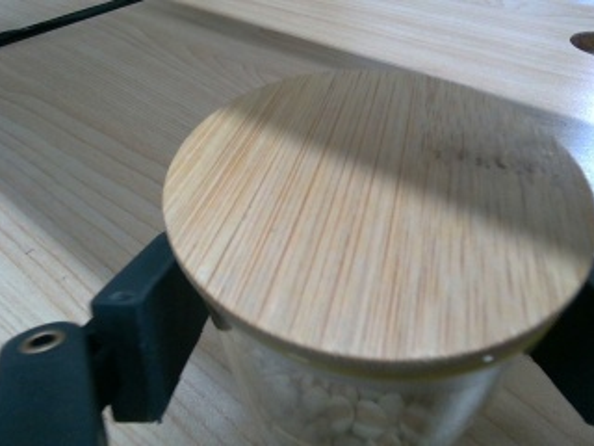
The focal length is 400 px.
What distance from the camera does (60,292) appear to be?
5.98 inches

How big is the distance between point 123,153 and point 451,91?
0.594 ft

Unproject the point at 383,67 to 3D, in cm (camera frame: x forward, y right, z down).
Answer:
(26.7, 5.8, -10.4)

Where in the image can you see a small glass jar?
(372, 251)

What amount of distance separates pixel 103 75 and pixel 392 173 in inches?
10.75

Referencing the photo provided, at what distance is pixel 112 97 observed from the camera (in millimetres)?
252

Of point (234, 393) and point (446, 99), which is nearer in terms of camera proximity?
point (446, 99)

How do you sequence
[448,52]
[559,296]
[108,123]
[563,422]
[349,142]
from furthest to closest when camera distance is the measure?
[448,52], [108,123], [563,422], [349,142], [559,296]

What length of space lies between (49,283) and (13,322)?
0.017m

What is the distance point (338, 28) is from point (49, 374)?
12.51 inches

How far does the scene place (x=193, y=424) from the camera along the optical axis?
0.381 ft

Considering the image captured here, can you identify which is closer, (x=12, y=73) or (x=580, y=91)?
(x=580, y=91)

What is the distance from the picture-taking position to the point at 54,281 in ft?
0.511

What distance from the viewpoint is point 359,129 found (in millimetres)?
68

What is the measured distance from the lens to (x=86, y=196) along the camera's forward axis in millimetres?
189

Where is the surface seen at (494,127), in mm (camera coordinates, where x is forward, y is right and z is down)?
(66, 33, -16)

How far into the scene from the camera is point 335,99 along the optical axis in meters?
0.074

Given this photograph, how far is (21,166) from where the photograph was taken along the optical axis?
8.18 inches
